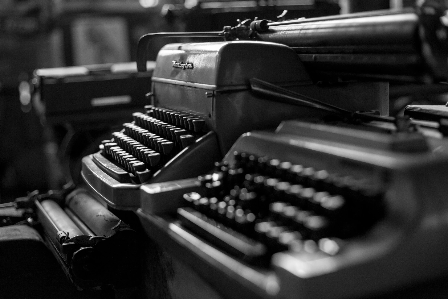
From the viewpoint of this photo, the space bar near x=221, y=234 is 0.70 metres away.
From the camera's viewpoint, the closer of the typewriter keyboard near x=279, y=207 and the vintage typewriter near x=200, y=114 is the typewriter keyboard.
